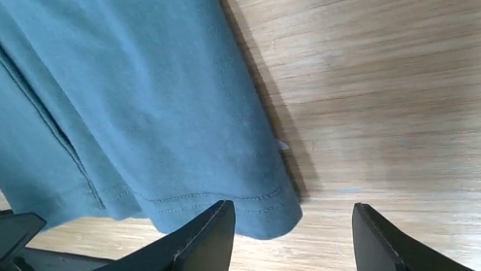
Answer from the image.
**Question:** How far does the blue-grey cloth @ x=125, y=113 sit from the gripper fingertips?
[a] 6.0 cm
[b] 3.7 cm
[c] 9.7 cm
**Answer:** [c] 9.7 cm

